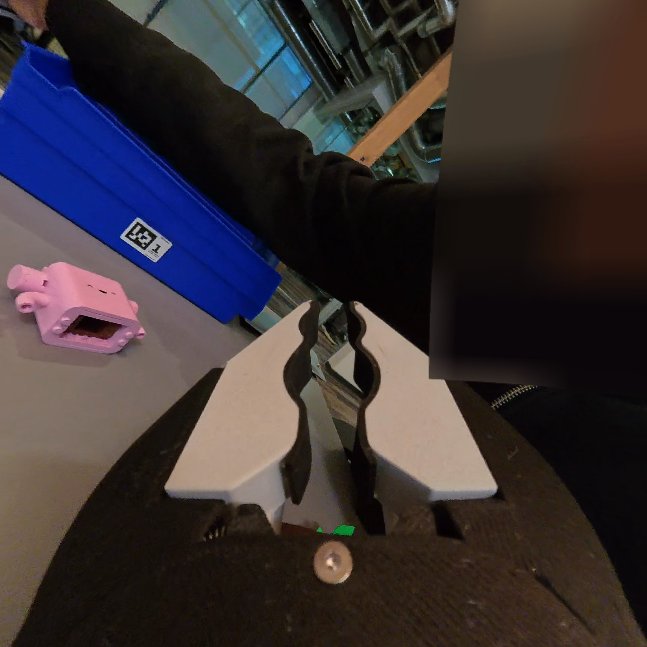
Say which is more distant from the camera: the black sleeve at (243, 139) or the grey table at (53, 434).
black sleeve
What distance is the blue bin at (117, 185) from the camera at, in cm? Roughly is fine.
33
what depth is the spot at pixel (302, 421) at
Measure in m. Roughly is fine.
0.08
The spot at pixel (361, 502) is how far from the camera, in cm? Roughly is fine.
37
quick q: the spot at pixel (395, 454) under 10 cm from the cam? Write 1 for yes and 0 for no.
1
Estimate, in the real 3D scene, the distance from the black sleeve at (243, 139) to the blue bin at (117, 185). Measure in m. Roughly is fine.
0.13
